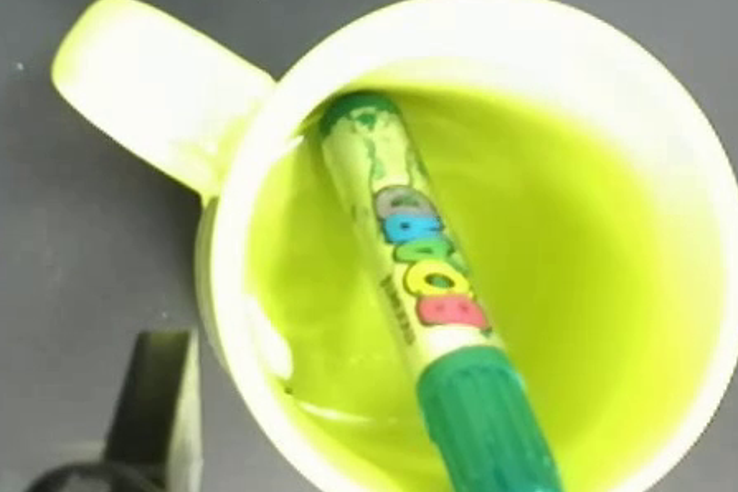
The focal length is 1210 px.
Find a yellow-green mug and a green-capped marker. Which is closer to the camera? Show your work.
Yellow-green mug: at (623, 345), depth ≈ 21.6 cm
Green-capped marker: at (469, 387), depth ≈ 19.1 cm
Compare the depths: 19.1 < 21.6
Closer to the camera: green-capped marker
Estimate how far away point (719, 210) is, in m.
0.197
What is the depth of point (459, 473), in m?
0.185
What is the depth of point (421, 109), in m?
0.270
